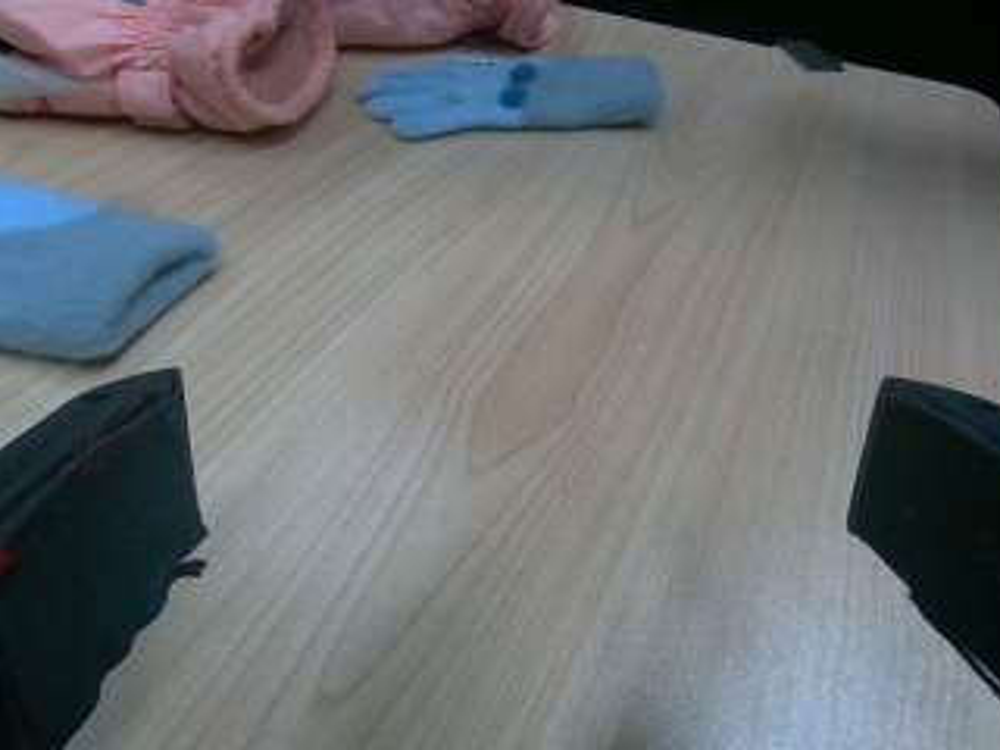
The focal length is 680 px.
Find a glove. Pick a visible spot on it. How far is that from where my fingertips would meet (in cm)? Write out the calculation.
Where the fingertips would meet: at (517, 420), depth: about 11.4 cm
Glove: at (548, 92), depth: about 29.1 cm
Forward = object depth - fingertip depth = 29.1 - 11.4 = 17.7 cm
Right of the fingertips: about 2.9 cm
Down from the fingertips: about -12.9 cm
Total distance = sqrt(forward^2 + right^2 + down^2) = sqrt(17.7^2 + 2.9^2 + (-12.9)^2) = 22.1 cm
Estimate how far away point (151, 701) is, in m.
0.116
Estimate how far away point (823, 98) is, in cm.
34.3
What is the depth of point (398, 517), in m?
0.147
